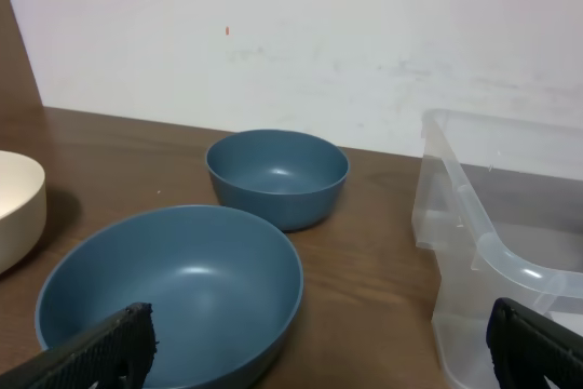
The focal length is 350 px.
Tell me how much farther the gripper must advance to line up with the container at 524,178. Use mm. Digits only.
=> 310
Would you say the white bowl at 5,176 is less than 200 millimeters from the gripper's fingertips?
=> No.
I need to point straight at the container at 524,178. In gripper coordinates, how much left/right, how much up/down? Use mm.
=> right 249, down 92
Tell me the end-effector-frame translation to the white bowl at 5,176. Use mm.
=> left 310, down 64, forward 249
